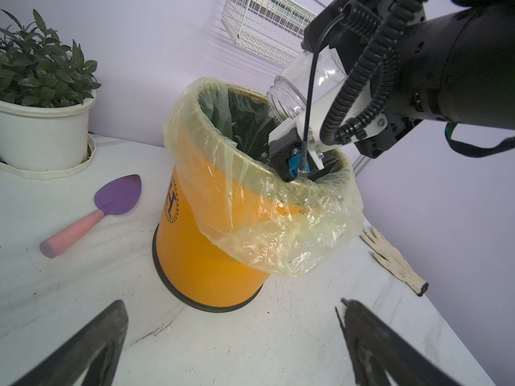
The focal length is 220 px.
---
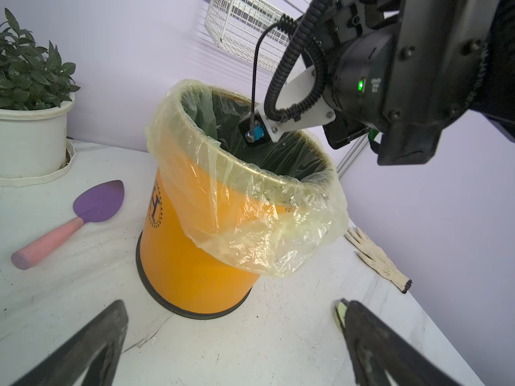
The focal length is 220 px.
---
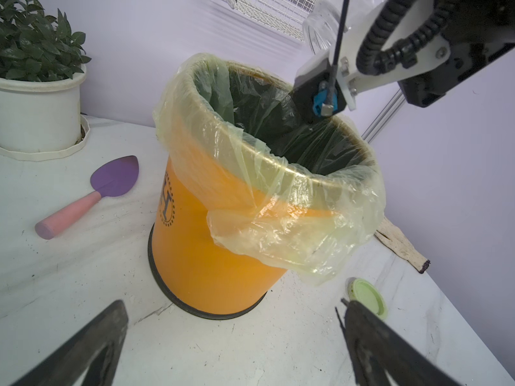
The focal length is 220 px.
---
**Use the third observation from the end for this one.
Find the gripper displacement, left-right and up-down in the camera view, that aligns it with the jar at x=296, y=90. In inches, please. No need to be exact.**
2 inches right, then 3 inches up

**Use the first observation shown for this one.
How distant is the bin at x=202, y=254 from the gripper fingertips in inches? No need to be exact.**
8 inches

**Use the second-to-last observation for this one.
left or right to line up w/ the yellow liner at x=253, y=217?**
right

